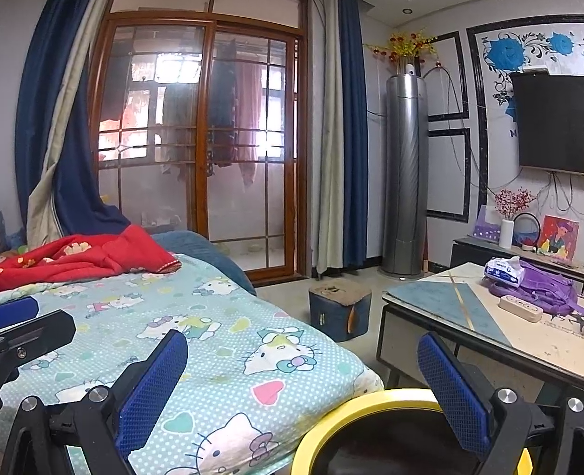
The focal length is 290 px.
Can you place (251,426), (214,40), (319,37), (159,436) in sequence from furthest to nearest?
(319,37) > (214,40) > (251,426) > (159,436)

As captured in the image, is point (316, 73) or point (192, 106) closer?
point (192, 106)

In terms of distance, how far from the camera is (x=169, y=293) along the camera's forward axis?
1.782 ft

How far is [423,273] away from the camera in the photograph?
242.6 cm

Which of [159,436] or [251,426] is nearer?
[159,436]

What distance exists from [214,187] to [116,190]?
0.746 metres

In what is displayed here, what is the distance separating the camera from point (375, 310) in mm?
1745

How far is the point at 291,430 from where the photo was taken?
0.245m

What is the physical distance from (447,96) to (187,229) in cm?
250.4

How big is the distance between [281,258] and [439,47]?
257.7cm

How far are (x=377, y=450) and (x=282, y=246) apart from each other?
217.9 centimetres

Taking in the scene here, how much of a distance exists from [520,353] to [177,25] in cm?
272.2

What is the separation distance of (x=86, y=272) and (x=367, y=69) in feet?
8.887

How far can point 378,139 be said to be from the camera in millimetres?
2475

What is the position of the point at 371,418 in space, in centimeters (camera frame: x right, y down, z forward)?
(10.5, 24.0, 31.4)

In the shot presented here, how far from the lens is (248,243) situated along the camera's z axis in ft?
7.568

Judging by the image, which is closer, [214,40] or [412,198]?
[214,40]

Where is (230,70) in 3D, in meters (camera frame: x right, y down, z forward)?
(-0.501, -1.346, 1.978)

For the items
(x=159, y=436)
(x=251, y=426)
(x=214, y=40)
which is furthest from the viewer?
(x=214, y=40)

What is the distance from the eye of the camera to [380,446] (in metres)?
0.314

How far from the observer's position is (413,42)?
212.6 cm

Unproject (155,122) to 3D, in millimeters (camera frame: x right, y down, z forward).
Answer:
(-979, -840, 1773)

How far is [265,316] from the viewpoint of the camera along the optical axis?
0.453 metres
